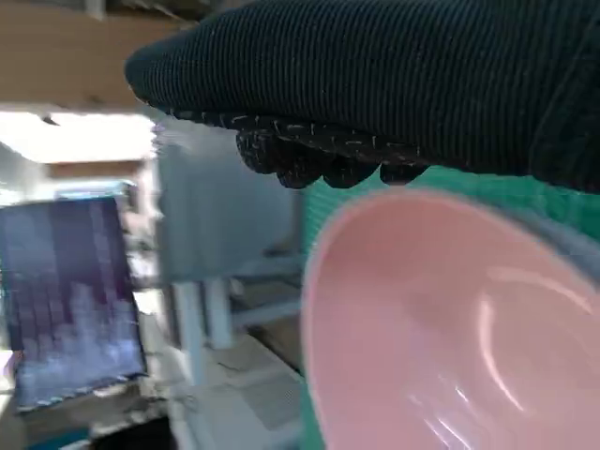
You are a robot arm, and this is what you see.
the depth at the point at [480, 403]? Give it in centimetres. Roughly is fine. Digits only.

17

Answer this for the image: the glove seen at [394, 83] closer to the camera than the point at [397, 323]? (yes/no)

yes

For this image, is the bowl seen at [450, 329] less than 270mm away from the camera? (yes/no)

yes

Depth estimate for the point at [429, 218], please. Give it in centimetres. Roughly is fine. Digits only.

16

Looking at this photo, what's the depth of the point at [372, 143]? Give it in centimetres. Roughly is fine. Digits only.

6

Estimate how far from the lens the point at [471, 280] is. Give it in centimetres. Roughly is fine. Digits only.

17

